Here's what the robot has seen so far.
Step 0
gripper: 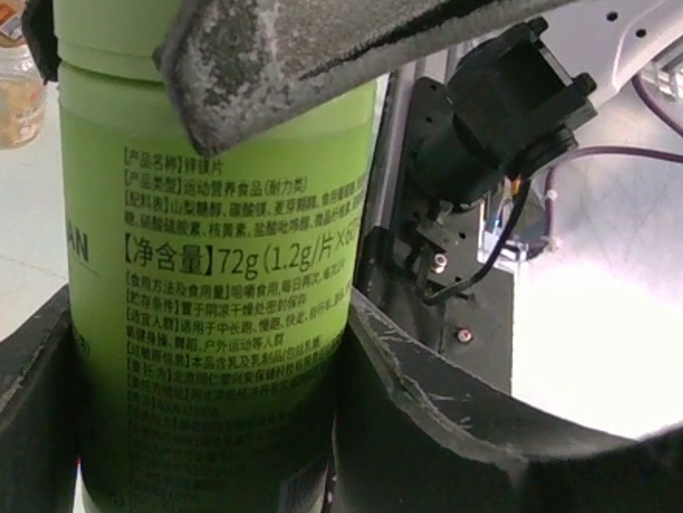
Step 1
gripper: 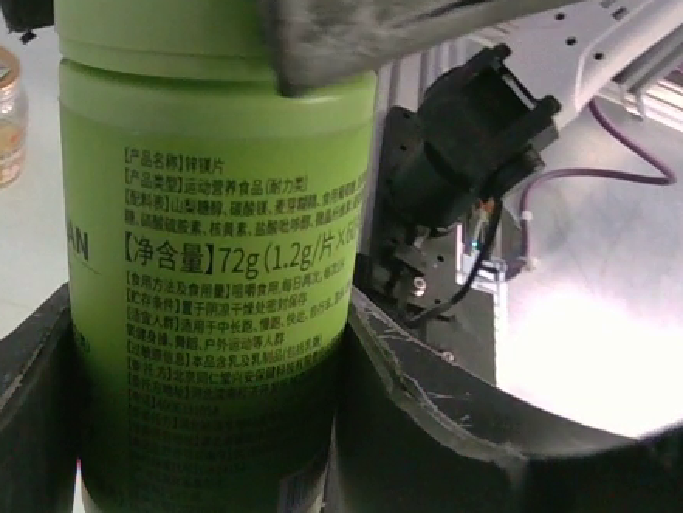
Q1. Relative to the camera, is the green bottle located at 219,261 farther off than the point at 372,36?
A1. yes

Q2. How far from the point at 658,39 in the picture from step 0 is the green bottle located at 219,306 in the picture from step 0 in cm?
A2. 39.9

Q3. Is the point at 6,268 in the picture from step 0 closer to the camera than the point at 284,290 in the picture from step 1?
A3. no

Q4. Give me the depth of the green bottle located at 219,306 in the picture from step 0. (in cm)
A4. 9.8

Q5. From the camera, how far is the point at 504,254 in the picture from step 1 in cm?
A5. 58.3

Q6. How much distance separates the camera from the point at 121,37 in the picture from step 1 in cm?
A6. 7.9

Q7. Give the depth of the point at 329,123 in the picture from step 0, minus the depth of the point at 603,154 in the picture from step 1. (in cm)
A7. -62.9

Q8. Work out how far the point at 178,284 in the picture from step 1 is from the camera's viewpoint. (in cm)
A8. 9.4

